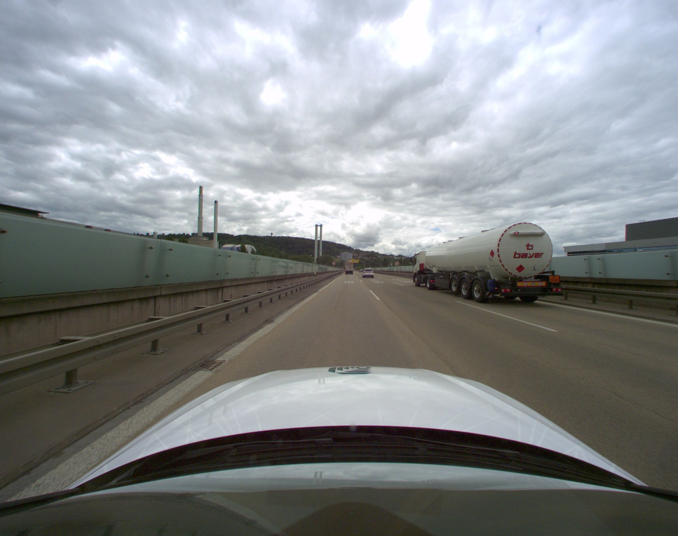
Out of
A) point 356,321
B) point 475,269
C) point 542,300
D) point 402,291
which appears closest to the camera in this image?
point 356,321

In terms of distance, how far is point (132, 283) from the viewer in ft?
17.2

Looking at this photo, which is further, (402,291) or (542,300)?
(402,291)

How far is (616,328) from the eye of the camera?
20.3 ft

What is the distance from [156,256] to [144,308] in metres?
1.12

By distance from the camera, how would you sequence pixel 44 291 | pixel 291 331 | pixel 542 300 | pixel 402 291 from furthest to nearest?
pixel 402 291 → pixel 542 300 → pixel 291 331 → pixel 44 291

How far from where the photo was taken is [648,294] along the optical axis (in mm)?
8027

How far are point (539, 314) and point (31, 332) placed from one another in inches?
461

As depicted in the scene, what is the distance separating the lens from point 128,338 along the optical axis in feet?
12.0

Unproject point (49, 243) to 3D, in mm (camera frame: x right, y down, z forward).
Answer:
(-4087, -335, 3795)

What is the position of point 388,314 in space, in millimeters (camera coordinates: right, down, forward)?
(1688, 1543, 8617)

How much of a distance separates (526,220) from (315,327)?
881cm

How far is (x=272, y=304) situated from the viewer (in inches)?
428

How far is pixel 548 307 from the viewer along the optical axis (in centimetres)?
971

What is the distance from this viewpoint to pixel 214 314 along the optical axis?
19.1ft

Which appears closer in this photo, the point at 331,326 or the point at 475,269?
the point at 331,326

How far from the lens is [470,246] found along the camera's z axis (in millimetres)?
12552

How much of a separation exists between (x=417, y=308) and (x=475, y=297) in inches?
160

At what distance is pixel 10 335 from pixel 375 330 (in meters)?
5.94

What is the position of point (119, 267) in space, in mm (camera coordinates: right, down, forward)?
(-4117, -12, 5014)

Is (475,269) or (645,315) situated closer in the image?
(645,315)

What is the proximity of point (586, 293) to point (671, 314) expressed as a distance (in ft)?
8.93

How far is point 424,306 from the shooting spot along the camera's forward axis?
34.1 feet
